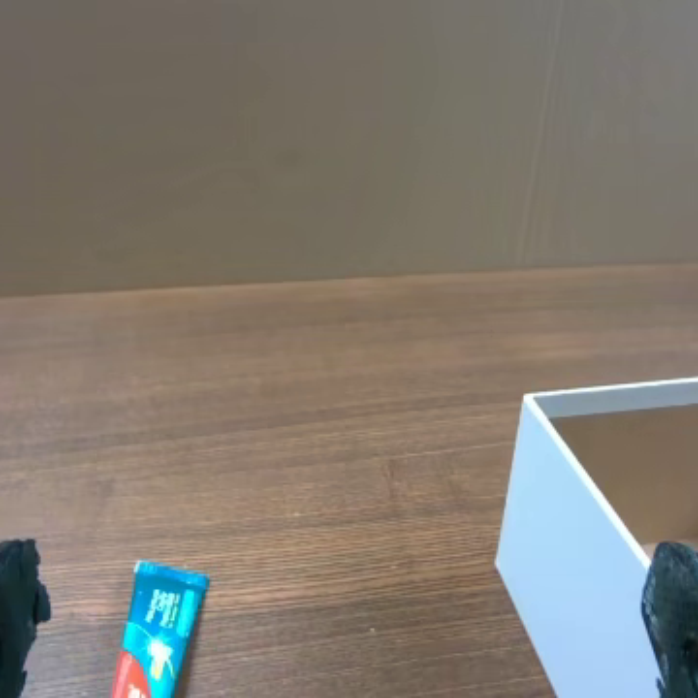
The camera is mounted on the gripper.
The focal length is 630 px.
For the fingertips to be even with the toothpaste tube, the arm must advance 14.0 cm.
In the photo, the toothpaste tube is found to the left of the gripper.
